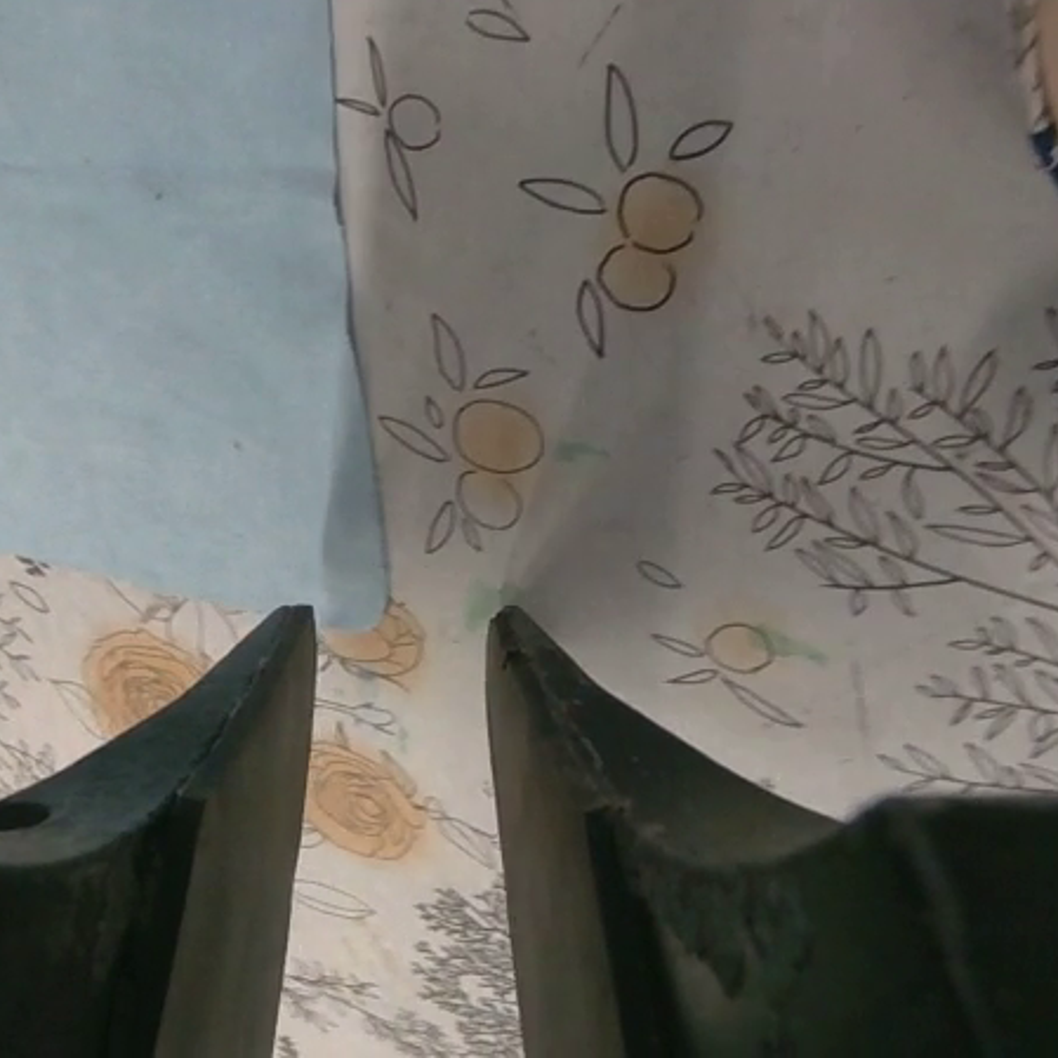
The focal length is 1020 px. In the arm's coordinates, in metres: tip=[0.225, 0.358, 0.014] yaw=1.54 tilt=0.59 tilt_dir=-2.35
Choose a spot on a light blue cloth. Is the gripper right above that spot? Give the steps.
Light blue cloth: at (1, 114)
Spot straight below the gripper: (424, 599)
Error right in the picture ~ -0.067 m
Error up in the picture ~ 0.068 m
Picture right, in the arm's axes = (cos(yaw), sin(yaw)) = (cos(1.54), sin(1.54)) = (0.031, 1.000)
Picture up, in the arm's axes = (-sin(yaw), cos(yaw)) = (-1.000, 0.031)
Move = error right * picture right + error up * picture up = -0.067 * (0.031, 1.000) + 0.068 * (-1.000, 0.031) = (-0.070, -0.065) m
Goal = tip + move = (0.225, 0.358) + (-0.070, -0.065) = (0.155, 0.293) m
Length of the move = sqrt((-0.070)**2 + (-0.065)**2) = 0.096 m
Lined up (within 0.02 m)? 0.096 >= 0.02, so no
